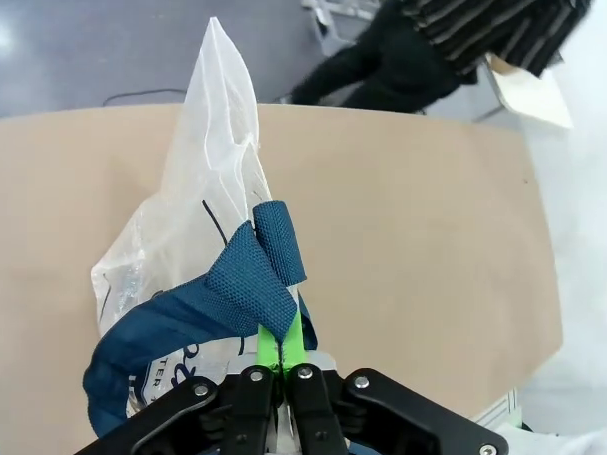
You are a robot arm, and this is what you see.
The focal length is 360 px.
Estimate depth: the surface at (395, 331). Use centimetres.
53.2
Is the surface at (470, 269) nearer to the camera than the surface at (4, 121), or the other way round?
surface at (4, 121)
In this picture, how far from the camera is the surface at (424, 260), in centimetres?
58.3
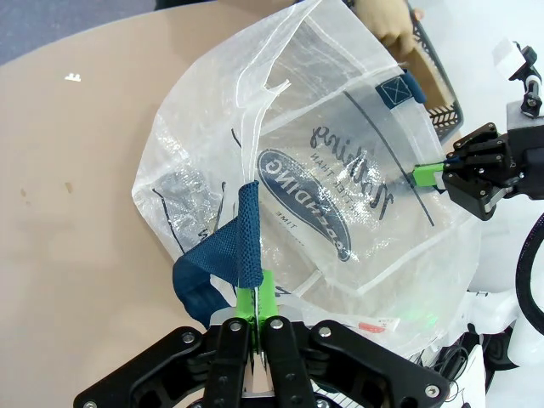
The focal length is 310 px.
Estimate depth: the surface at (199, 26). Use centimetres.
39.5
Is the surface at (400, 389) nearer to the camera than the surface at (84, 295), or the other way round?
surface at (400, 389)
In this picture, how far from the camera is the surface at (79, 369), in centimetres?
29.1
